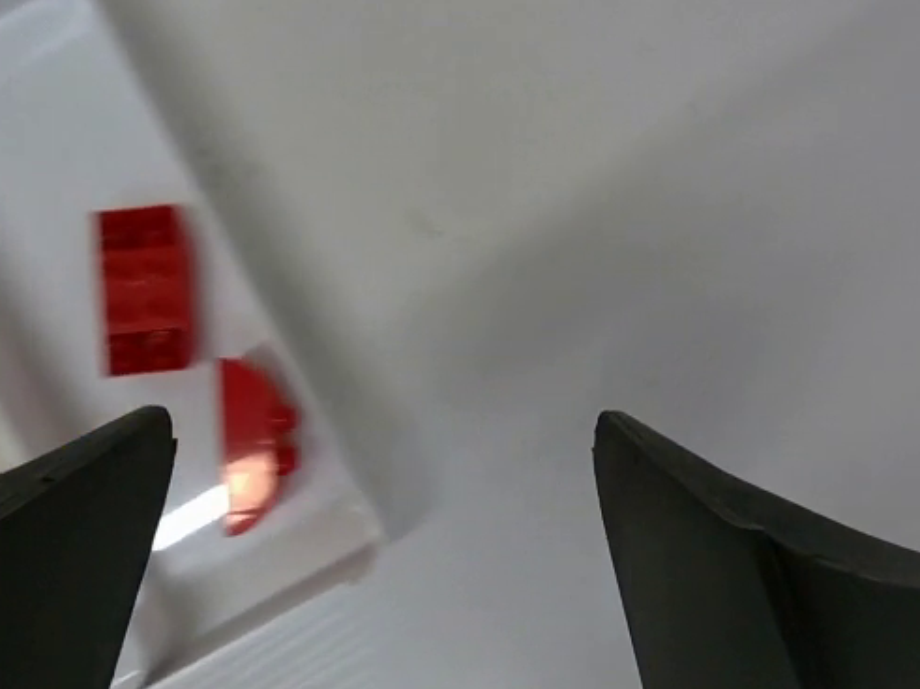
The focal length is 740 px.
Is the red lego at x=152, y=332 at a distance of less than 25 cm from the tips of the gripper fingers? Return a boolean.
True
